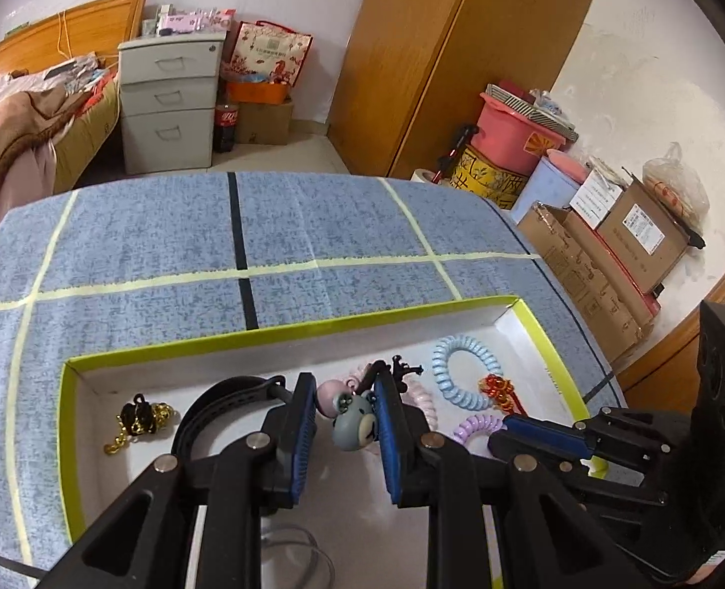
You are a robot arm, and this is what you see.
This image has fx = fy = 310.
Q1. How far back from the lens is the point at (567, 183)? Report lengths in m. Number only.
A1. 0.748

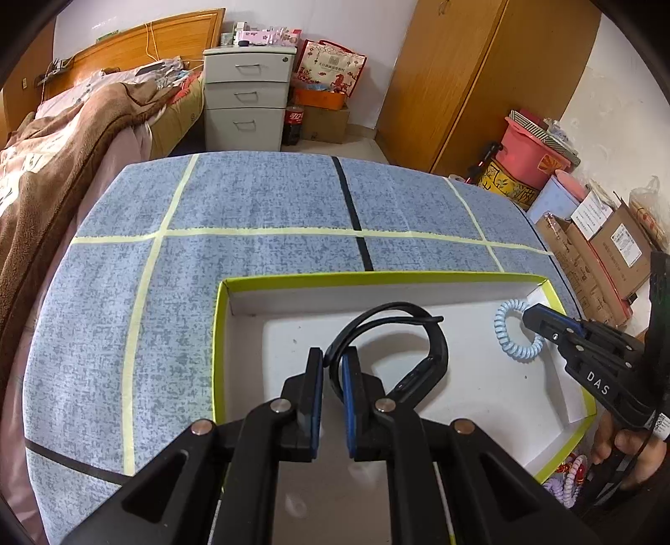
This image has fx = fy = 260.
Q2. How far back from the lens is the point at (151, 197)? Report lengths in m. Number only.
A2. 0.182

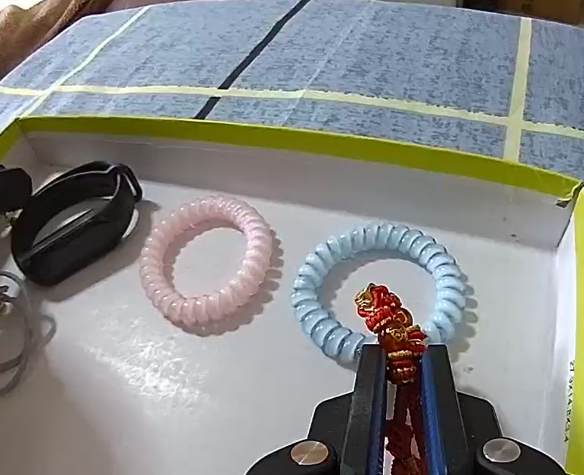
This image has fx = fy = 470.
Q3. How far back from the lens is the point at (305, 20)? Report lengths in m. Number only.
A3. 0.290

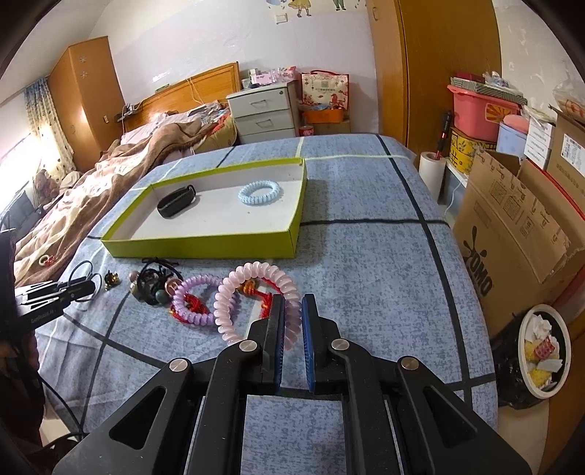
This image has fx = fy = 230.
Q4. How far back from the lens is the point at (391, 123)? Report lengths in m. Number only.
A4. 1.087

